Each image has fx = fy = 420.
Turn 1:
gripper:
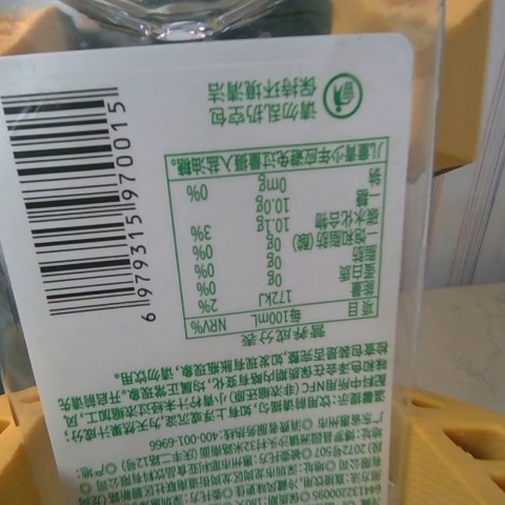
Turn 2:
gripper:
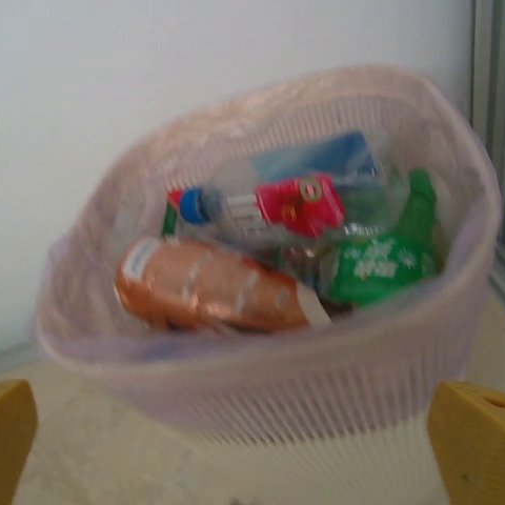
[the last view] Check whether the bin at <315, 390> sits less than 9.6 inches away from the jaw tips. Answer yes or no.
Yes

